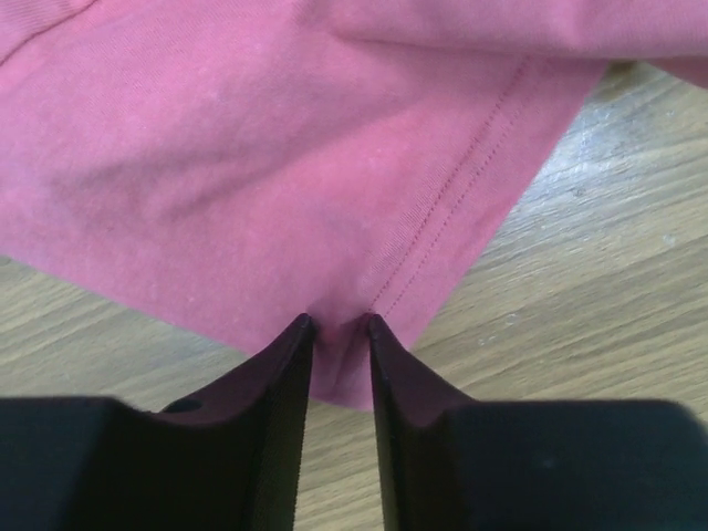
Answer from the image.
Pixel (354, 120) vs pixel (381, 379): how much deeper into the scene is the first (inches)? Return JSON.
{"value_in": 1.4}
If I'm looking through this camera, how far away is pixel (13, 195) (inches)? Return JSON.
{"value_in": 5.2}
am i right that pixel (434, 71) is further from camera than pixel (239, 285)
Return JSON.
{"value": false}
